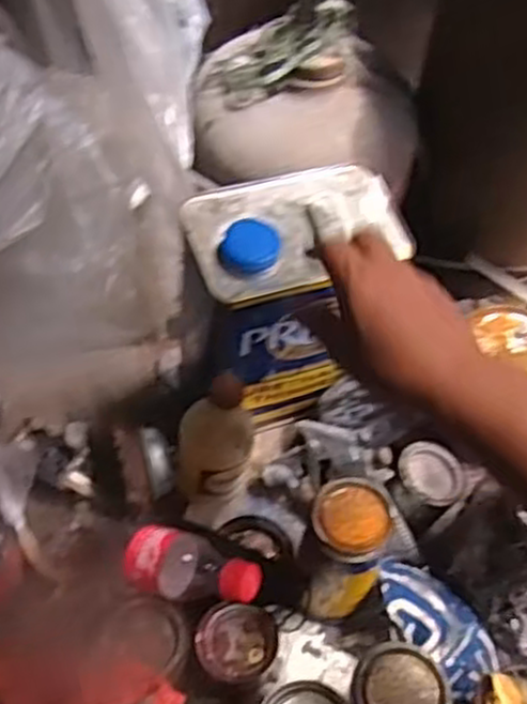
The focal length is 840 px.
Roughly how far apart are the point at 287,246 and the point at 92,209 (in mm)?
286

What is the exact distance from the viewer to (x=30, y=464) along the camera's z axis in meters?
0.767

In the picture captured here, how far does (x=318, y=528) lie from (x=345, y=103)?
0.460 meters

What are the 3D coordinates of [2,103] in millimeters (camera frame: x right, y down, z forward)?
(-249, -237, 840)

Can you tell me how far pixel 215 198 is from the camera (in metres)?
0.673

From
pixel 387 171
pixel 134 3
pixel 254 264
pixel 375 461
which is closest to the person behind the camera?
pixel 254 264

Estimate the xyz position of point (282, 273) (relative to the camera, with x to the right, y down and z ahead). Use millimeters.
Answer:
(16, -59, 648)

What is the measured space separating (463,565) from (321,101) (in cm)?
48.6

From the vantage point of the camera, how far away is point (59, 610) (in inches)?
29.14

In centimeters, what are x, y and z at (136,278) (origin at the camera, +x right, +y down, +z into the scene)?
(-13.5, -7.7, 91.5)

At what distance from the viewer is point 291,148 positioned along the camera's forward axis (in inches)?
34.01

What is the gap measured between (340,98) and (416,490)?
0.414 meters

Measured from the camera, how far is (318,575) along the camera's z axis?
69.3cm

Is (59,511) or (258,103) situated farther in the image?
(258,103)

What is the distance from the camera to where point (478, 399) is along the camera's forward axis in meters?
0.440

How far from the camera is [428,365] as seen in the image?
46.0cm

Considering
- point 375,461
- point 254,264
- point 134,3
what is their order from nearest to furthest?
point 254,264 < point 375,461 < point 134,3

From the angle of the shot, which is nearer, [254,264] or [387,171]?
[254,264]

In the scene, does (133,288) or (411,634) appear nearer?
(411,634)

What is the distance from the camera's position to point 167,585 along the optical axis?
0.677 m

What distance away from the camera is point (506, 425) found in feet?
1.389

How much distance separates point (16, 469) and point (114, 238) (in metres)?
0.261

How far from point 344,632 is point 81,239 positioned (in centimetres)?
46.9
